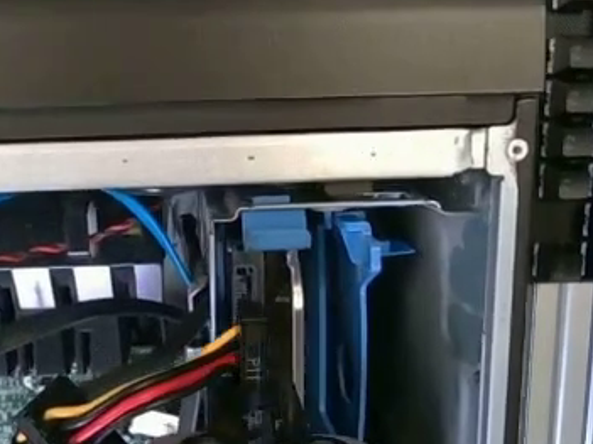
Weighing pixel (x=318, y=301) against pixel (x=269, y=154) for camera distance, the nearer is pixel (x=269, y=154).
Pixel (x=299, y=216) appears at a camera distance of 0.171 m.
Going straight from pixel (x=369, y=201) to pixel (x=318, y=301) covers 0.053 m.
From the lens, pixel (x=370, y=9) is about 0.151 m away.
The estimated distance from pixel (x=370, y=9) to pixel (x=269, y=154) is 0.039 m.
